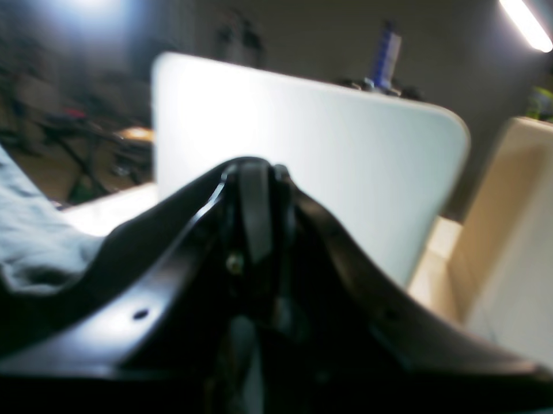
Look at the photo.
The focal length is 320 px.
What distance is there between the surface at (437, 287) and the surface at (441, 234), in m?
Around 0.404 metres.

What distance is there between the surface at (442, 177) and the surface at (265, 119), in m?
Around 0.347 metres.

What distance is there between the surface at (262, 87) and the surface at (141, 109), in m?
Around 2.347 metres.

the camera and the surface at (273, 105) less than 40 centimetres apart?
Nope.

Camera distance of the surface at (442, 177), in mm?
Around 560 millimetres.

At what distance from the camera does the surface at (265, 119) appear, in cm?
Around 63.7 centimetres.

